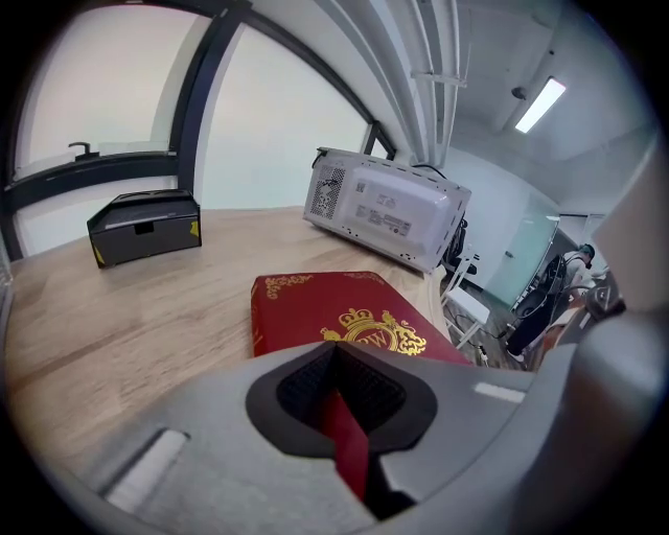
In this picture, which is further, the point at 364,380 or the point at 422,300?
the point at 422,300

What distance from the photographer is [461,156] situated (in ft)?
7.686

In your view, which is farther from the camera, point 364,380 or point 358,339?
point 358,339

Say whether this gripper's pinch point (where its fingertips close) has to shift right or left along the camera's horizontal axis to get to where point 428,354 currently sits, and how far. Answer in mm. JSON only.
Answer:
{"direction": "right", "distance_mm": 84}

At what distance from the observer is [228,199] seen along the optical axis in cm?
76.5

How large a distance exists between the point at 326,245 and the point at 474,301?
5.221 ft

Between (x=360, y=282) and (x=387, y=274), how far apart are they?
0.210 meters

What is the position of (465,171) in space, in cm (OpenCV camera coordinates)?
(268.9, -192.1, 240.0)

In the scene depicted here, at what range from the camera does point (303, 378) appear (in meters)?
0.070

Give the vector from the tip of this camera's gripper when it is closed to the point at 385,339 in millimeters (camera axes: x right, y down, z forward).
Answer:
(38, 15, 24)

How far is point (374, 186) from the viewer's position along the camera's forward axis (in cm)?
36.2

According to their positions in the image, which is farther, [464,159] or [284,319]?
[464,159]

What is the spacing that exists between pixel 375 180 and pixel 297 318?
14.71 inches

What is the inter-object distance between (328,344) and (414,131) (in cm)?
275.9

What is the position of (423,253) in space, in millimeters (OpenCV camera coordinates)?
(232, -31, 378)

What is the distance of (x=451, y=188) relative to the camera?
0.305 m

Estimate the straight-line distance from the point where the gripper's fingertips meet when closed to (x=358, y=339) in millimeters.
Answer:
25

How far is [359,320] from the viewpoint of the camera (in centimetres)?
14.1

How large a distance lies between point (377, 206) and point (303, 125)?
105.5 cm

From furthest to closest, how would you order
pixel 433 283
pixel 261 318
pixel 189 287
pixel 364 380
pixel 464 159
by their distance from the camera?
1. pixel 464 159
2. pixel 433 283
3. pixel 189 287
4. pixel 261 318
5. pixel 364 380

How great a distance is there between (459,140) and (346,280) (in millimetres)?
4234

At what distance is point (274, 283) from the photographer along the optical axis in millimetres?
147

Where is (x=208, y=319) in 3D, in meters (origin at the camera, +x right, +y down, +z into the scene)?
(-0.139, 0.060, 0.142)

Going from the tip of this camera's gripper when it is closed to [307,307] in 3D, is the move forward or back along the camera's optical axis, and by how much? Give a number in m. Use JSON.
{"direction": "forward", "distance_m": 0.027}

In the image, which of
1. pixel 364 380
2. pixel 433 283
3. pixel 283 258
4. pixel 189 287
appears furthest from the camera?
pixel 433 283

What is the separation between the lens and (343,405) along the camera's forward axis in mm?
92

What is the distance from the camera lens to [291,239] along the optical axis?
1.277 ft
